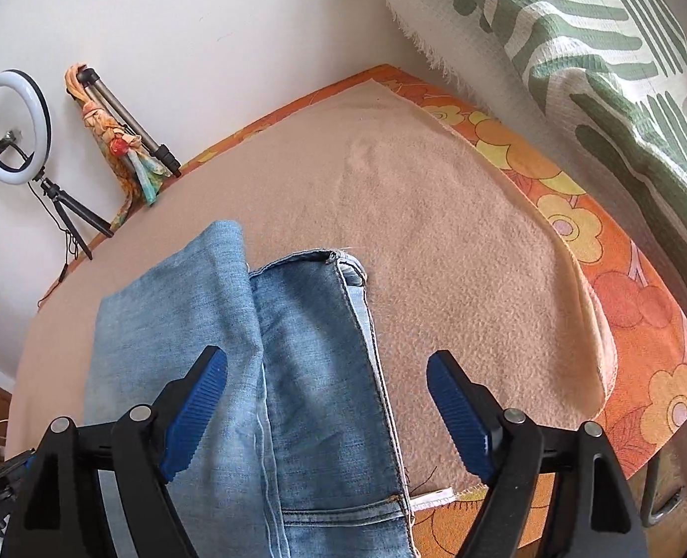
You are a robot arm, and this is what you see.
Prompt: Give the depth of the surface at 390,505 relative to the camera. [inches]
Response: 4.0 inches from the camera.

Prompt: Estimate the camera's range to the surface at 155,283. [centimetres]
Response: Close to 20.5 centimetres.

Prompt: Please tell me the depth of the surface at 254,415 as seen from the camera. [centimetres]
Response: The surface at 254,415 sits about 14.2 centimetres away.

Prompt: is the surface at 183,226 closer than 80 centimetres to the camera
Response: Yep

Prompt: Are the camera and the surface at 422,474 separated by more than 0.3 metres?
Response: Nope

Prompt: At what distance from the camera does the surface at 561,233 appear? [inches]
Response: 7.0 inches or so.

